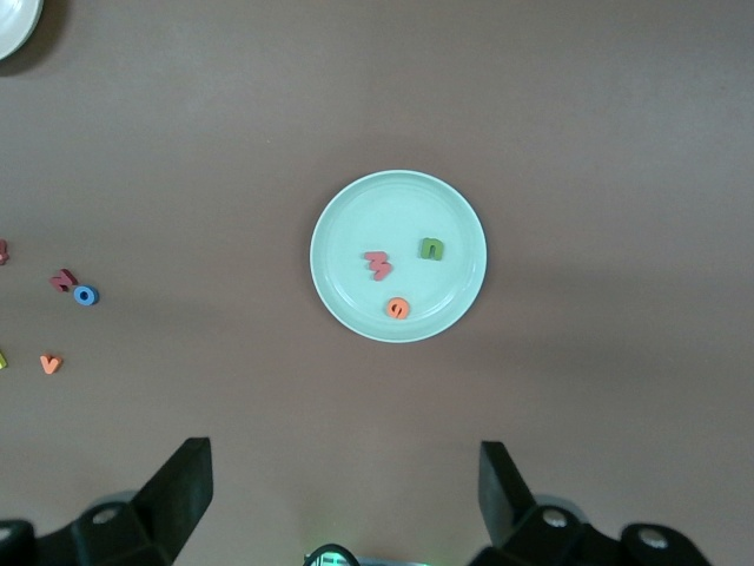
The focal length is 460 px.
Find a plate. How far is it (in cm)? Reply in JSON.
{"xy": [402, 215], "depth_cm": 51.9}
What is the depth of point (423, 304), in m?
0.547
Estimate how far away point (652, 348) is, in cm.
55.6
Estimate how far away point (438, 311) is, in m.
0.544
